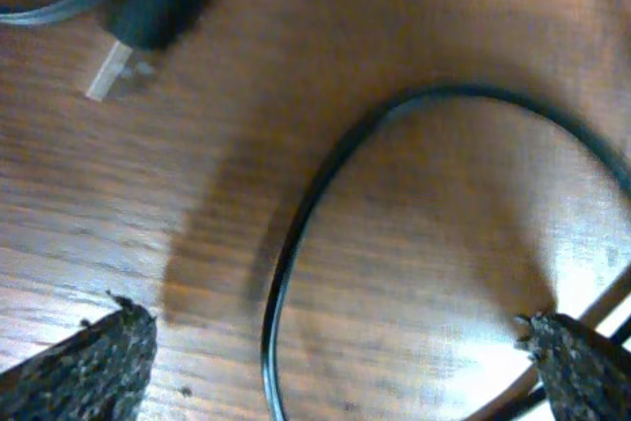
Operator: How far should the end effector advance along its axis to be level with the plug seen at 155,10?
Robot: 15 millimetres
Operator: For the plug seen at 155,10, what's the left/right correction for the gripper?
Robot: 36 millimetres to the left
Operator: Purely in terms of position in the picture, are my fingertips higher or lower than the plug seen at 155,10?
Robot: lower
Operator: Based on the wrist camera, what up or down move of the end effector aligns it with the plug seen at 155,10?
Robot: 65 millimetres up
